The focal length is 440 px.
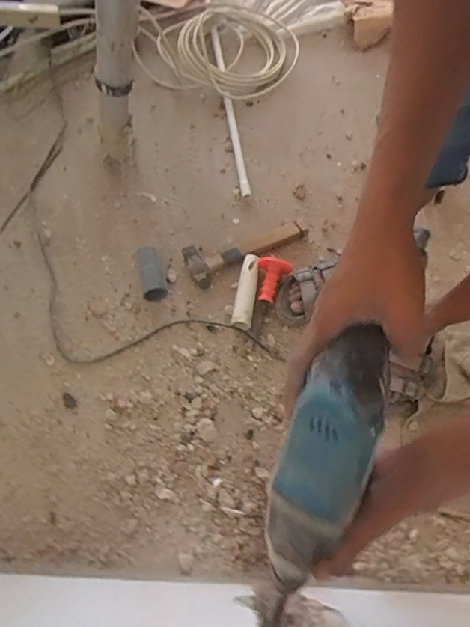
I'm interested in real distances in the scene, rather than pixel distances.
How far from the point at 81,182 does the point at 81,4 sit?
0.591 meters

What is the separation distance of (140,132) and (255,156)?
307 millimetres

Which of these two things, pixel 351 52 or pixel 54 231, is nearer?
pixel 54 231

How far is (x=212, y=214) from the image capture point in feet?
3.603

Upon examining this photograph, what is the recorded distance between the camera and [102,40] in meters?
0.862

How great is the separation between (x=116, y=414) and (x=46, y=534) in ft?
0.796

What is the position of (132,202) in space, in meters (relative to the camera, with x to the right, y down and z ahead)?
(-0.257, -0.278, 1.105)

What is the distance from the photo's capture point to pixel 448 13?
288mm

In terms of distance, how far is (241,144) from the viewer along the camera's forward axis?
116.2 centimetres

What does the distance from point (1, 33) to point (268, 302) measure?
106.6cm

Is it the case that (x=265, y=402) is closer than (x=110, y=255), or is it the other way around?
(x=265, y=402)

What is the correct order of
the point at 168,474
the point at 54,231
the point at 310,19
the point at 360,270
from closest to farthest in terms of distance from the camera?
the point at 360,270
the point at 168,474
the point at 54,231
the point at 310,19

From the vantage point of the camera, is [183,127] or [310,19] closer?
[183,127]

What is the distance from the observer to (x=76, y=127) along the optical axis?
1.207 meters

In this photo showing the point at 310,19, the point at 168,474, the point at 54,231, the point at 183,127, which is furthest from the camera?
the point at 310,19

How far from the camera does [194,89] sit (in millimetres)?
1245

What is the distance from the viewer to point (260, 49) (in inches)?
50.92

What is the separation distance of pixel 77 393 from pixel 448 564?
78.2cm

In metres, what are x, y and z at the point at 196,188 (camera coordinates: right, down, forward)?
(-0.098, -0.318, 1.129)

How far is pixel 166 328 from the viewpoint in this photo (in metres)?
0.970

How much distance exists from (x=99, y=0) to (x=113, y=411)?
75.4 centimetres

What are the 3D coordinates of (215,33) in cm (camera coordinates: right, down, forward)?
(-5.8, -81.3, 128.4)

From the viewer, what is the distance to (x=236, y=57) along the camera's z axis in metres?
1.275
